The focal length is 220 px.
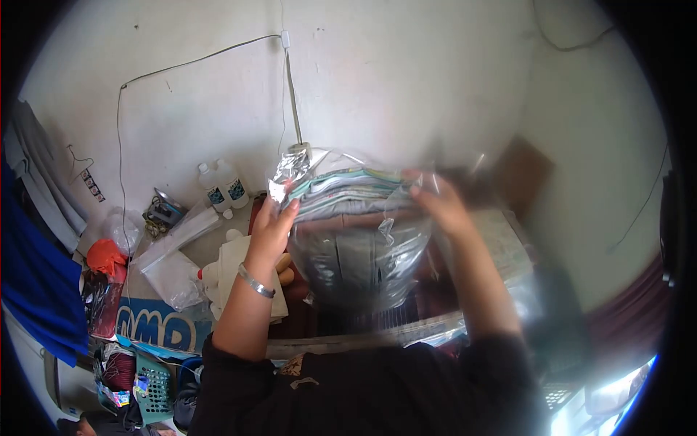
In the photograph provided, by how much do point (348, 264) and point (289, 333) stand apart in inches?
14.84

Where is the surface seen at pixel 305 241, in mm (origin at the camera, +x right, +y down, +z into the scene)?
(-44, 21, 320)

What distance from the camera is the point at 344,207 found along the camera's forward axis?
0.356 m

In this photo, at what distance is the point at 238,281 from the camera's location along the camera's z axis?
0.310 meters

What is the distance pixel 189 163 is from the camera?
0.726 metres

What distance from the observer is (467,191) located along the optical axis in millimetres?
812

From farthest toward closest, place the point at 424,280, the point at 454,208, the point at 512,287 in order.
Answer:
the point at 424,280 > the point at 512,287 > the point at 454,208

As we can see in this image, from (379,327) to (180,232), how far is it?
0.847 m

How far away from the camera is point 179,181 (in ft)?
2.537

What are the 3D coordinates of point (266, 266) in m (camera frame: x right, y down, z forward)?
(-0.100, 0.057, 0.310)

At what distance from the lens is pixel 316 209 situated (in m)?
0.355

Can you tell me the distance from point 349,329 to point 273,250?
1.178 ft

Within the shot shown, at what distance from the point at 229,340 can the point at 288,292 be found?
35.6 centimetres

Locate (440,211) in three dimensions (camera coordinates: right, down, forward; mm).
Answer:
(150, -23, 296)

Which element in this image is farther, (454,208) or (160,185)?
(160,185)

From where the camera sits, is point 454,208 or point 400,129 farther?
point 400,129

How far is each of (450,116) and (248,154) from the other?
0.800 metres

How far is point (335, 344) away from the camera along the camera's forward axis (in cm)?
53.1

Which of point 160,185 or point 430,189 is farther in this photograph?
point 160,185

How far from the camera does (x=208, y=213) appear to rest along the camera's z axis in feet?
2.801

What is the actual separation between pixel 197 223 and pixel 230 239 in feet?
0.873

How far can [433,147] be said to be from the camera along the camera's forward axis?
792 mm

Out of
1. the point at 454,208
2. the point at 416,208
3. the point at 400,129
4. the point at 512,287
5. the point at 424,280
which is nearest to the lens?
the point at 454,208
